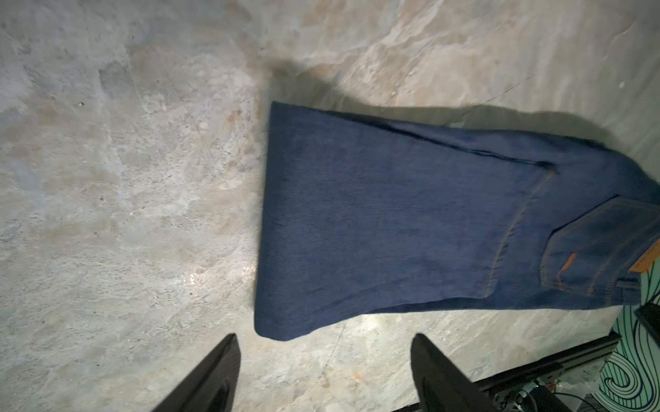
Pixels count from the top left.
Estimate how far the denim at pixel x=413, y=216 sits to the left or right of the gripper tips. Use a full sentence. The side-to-side move that centers the gripper on the denim at pixel x=413, y=216 is 8.9 centimeters right.
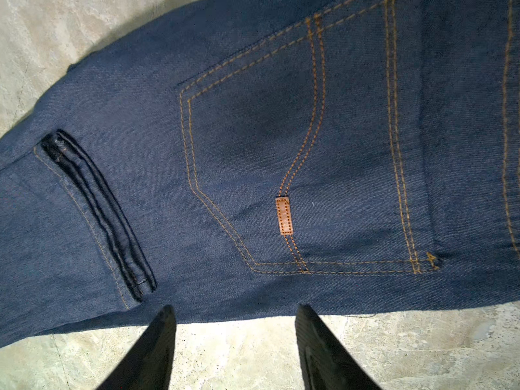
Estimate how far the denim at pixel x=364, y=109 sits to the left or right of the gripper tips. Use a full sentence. The side-to-side move that centers the gripper on the denim at pixel x=364, y=109 is 7.6 centimeters right.
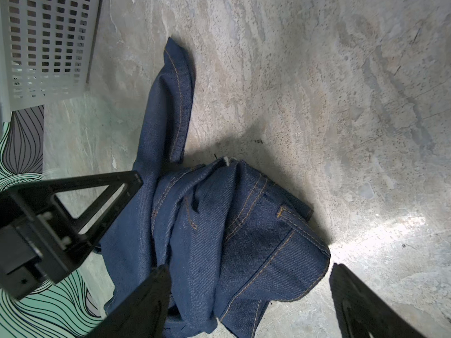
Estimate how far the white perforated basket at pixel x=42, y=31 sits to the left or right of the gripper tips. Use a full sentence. The side-to-side move that centers the gripper on the white perforated basket at pixel x=42, y=31 is 25.4 centimeters left.
